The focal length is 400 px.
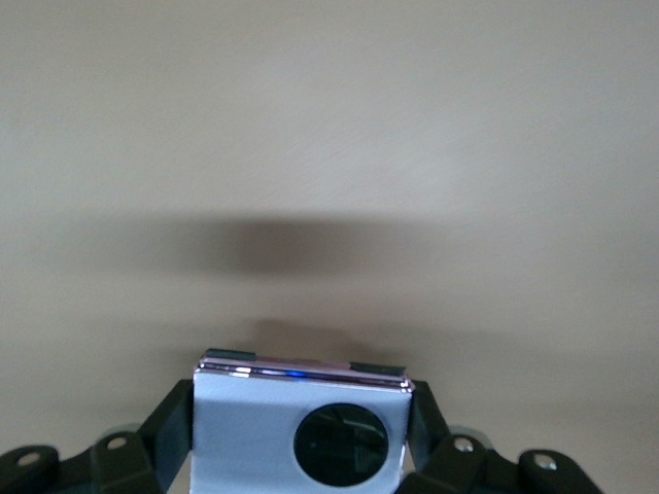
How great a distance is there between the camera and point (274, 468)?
0.14 meters

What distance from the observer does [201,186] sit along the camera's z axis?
0.677 feet

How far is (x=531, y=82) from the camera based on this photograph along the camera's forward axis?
19.9cm

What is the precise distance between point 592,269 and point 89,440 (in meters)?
0.29

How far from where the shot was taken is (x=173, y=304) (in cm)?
21.3

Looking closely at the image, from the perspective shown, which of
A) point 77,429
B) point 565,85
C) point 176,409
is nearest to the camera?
point 176,409

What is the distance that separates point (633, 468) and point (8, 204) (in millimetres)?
368

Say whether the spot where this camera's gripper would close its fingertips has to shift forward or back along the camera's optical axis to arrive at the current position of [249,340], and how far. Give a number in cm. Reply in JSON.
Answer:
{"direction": "forward", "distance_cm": 5.1}

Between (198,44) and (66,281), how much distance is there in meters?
0.14

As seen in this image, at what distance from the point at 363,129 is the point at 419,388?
0.13 metres

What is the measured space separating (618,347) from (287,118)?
21.3cm

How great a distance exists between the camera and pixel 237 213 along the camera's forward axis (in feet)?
0.68

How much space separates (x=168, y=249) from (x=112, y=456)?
0.404ft

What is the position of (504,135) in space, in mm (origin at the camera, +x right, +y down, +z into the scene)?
(87, -58, 202)

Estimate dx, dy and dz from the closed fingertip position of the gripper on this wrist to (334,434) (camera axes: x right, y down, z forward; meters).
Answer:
(0.011, 0.002, -0.032)

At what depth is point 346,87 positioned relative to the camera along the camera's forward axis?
20.0cm

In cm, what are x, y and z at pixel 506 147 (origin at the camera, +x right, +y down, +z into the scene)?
(8.9, -5.2, 20.2)

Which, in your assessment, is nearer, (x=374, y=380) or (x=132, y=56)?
(x=374, y=380)

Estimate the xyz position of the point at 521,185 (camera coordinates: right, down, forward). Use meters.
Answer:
(0.097, -0.032, 0.204)

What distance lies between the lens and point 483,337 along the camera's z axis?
21.2 cm

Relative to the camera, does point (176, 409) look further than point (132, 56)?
No

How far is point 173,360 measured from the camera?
0.709 ft

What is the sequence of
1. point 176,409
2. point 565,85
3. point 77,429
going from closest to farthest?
point 176,409 < point 565,85 < point 77,429

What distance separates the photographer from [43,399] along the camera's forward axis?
8.65 inches

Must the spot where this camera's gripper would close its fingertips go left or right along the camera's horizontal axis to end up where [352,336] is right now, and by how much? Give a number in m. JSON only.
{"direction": "right", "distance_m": 0.022}

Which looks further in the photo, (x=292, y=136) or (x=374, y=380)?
(x=292, y=136)

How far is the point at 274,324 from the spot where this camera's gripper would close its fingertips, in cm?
5.7
